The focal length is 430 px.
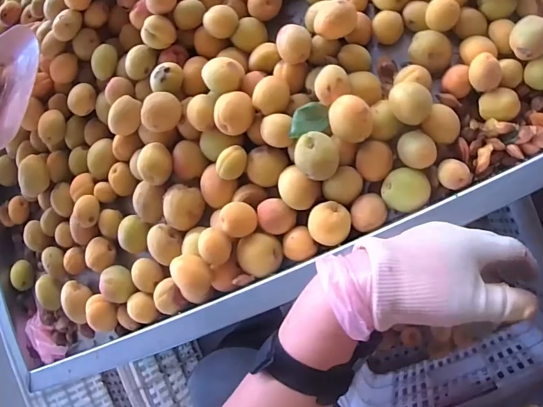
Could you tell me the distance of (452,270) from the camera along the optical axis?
9.67 inches

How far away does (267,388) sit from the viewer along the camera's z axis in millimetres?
271

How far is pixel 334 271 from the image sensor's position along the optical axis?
0.26m

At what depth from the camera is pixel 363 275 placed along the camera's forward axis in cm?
25.2

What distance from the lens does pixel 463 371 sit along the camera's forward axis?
60.2 centimetres

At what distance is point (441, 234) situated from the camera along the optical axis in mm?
264

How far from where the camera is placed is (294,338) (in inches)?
10.50

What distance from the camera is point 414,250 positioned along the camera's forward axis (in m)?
0.26
